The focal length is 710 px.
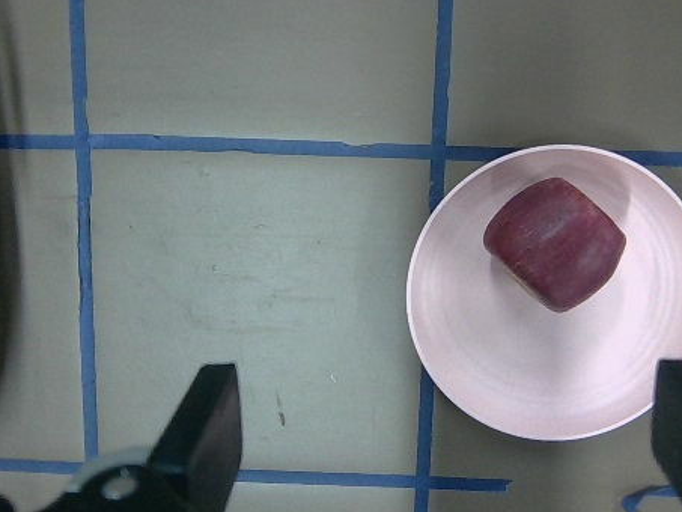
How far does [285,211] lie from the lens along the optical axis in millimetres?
485

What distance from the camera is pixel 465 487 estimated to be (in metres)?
0.517

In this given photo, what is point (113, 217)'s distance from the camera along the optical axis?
0.496 metres

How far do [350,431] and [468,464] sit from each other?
0.089 m

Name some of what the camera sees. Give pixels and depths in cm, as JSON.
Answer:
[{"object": "dark red apple", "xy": [554, 243], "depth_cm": 39.8}, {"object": "wide pale pink plate", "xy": [496, 372], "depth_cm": 48.9}]

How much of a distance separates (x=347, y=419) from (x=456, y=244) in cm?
15.1

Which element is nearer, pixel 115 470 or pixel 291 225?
pixel 115 470

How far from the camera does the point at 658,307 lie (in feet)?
1.535

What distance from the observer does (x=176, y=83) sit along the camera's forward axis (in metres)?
0.472

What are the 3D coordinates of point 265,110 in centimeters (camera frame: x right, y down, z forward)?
(-5.0, -9.7, 47.1)

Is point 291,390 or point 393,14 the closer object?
point 393,14

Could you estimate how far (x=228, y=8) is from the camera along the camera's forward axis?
0.459 m

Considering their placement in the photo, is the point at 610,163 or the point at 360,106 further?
the point at 360,106

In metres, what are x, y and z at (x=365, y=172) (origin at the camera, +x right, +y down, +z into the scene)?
(0.016, -0.057, 0.474)

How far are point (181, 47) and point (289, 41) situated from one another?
0.236ft

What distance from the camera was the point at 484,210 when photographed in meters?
0.465

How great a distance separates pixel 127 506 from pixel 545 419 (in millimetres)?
426

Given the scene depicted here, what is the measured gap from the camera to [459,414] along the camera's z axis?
50.6 centimetres
